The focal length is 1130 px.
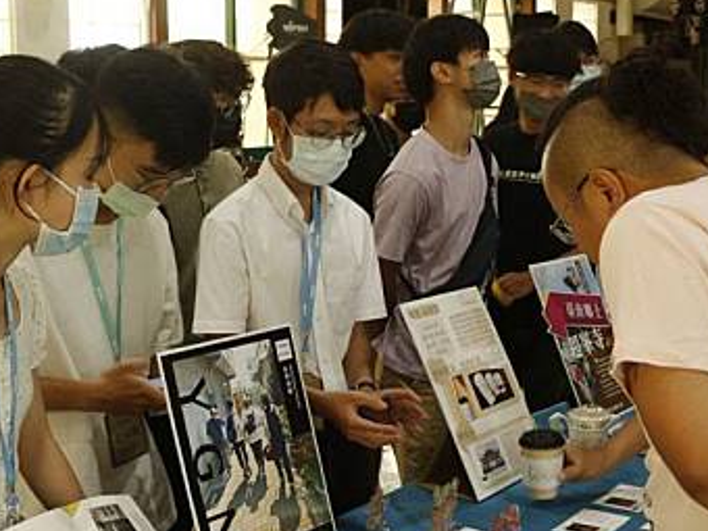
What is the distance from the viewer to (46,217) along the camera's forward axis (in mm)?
1415

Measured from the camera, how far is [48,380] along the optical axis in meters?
1.80

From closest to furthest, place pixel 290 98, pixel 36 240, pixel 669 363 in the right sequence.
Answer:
pixel 669 363 → pixel 36 240 → pixel 290 98

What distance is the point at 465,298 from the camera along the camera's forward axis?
7.23 feet

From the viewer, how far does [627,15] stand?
11.3m

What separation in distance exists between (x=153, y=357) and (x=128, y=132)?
0.40m

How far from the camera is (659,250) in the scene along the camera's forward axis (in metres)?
1.03

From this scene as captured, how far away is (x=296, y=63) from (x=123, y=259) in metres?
0.51

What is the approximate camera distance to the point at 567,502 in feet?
6.84

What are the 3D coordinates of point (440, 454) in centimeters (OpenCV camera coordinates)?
(17, 37, 218)

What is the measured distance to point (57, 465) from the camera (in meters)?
1.59

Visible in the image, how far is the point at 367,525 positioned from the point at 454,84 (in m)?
1.34

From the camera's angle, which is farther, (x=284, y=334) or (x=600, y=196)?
(x=284, y=334)

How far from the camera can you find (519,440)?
213 cm

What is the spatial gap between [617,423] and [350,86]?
37.4 inches

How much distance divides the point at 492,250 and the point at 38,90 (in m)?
1.71

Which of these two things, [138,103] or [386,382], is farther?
[386,382]

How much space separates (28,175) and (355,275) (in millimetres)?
940

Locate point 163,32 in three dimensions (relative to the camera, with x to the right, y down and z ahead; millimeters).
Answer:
(-1067, -1303, 6321)

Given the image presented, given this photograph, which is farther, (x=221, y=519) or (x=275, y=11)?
(x=275, y=11)

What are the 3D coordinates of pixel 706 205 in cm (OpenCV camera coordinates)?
(33, -6, 107)

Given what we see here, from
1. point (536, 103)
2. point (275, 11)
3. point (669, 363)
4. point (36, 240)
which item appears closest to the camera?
point (669, 363)

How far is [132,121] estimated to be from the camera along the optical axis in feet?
6.00
